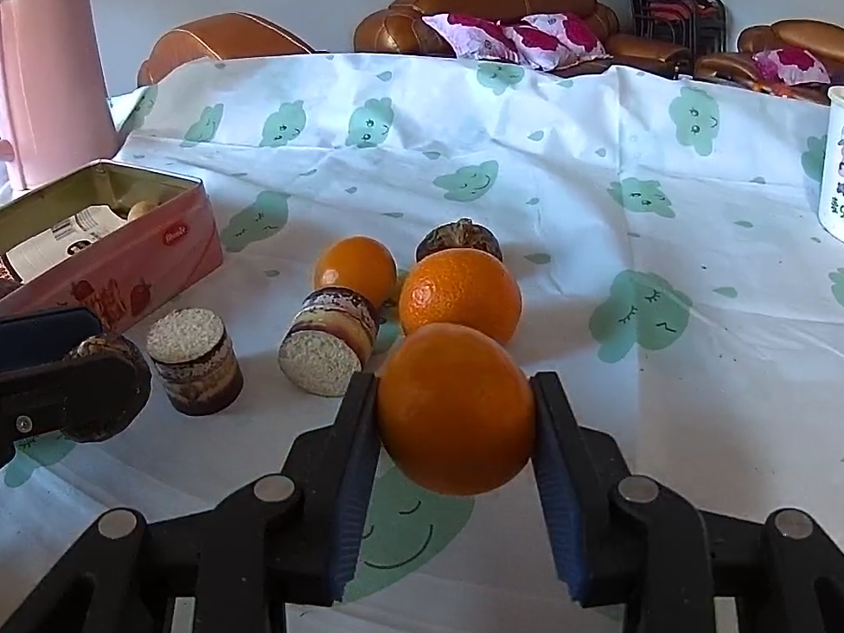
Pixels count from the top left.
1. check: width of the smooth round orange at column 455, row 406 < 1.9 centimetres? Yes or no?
no
